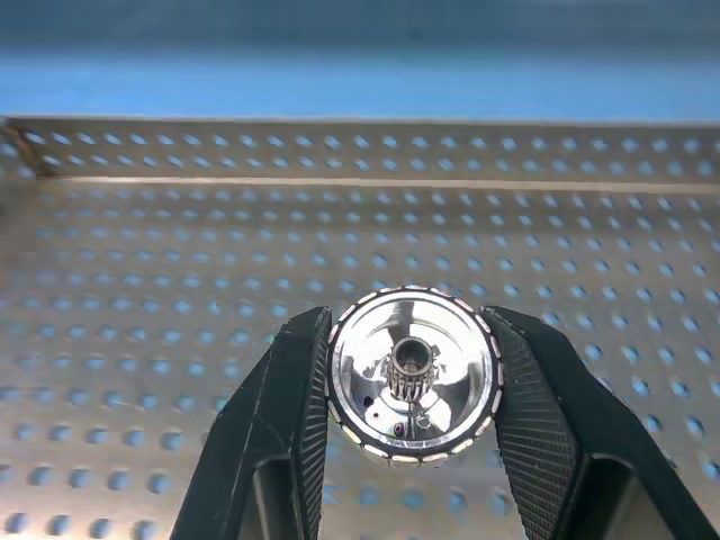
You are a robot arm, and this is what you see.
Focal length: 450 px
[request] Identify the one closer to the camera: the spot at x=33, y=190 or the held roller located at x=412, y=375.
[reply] the held roller located at x=412, y=375
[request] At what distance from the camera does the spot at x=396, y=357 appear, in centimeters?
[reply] about 8.8 centimeters
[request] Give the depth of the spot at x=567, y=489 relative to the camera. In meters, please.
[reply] about 0.062 meters
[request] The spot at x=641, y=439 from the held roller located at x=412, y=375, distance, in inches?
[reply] about 1.5 inches
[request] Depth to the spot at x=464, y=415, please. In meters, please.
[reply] about 0.086 meters
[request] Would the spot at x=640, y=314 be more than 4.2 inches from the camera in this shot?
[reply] yes
